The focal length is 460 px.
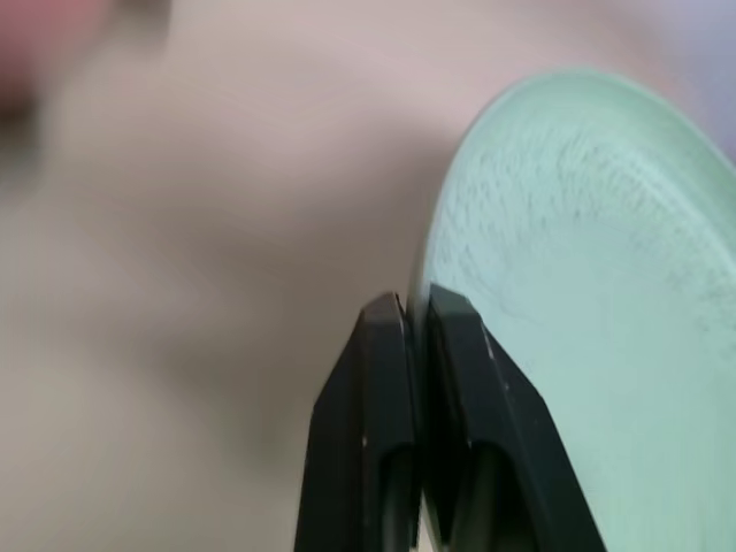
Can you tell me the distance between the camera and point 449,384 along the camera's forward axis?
0.07 metres

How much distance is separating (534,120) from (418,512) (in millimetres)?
132

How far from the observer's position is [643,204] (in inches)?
7.04

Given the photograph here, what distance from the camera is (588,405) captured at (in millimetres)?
131

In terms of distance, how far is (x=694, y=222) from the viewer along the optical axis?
7.44 inches

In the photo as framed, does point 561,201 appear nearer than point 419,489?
No

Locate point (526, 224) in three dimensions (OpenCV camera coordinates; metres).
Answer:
(0.051, -0.016, 0.142)

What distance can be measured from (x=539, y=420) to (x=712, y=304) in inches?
6.76

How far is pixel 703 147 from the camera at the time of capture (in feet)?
0.60

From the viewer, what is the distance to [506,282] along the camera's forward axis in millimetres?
129

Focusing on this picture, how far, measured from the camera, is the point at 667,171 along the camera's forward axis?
0.18m

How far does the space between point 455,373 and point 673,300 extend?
0.504 feet

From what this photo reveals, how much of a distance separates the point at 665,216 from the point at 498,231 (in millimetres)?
98

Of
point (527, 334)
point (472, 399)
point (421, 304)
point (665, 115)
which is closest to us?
point (472, 399)

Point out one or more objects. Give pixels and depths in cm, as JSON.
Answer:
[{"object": "green plate", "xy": [575, 288], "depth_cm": 14.6}]

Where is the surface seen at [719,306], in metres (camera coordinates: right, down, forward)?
(0.150, 0.013, 0.188)

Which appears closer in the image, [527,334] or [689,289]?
[527,334]

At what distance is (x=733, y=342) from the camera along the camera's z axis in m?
0.18
